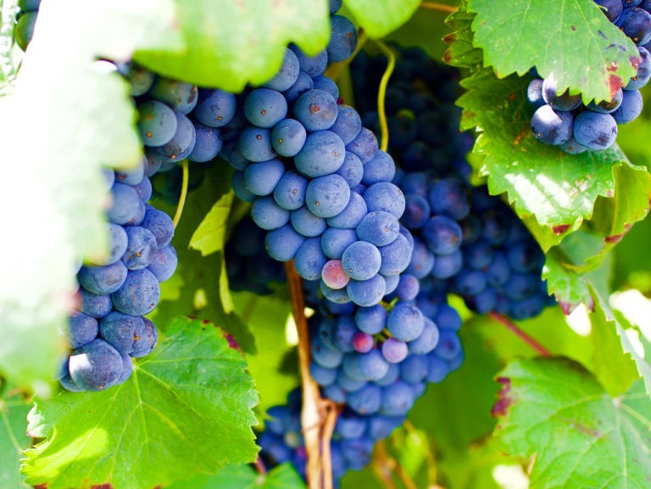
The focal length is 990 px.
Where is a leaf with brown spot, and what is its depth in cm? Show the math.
Position in the image: (575, 426)
Endpoints: (501, 375), (650, 469)
Size in the image = sqrt((650 - 501)^2 + (469 - 375)^2) = 176 px
Actual size ≈ 6.8 cm
Distance from the camera = focal length * actual size / size in the image = 990 * 6.8 / 176 = 38.2 cm
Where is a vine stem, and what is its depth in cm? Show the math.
Position in the image: (312, 396)
Endpoints: (292, 261), (325, 488)
Size in the image = sqrt((325 - 292)^2 + (488 - 261)^2) = 229 px
Actual size ≈ 8.9 cm
Distance from the camera = focal length * actual size / size in the image = 990 * 8.9 / 229 = 38.5 cm
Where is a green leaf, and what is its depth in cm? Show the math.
Position in the image: (150, 418)
Endpoints: (23, 469), (252, 380)
Size in the image = sqrt((252 - 23)^2 + (469 - 380)^2) = 246 px
Actual size ≈ 8.3 cm
Distance from the camera = focal length * actual size / size in the image = 990 * 8.3 / 246 = 33.4 cm
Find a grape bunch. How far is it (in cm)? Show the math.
Position in the image: (120, 288)
Endpoints: (93, 390), (146, 164)
Size in the image = sqrt((146 - 93)^2 + (390 - 164)^2) = 232 px
Actual size ≈ 6.8 cm
Distance from the camera = focal length * actual size / size in the image = 990 * 6.8 / 232 = 29.0 cm
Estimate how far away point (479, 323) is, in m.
0.471
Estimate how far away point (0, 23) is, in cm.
29.0
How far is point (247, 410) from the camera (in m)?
0.335
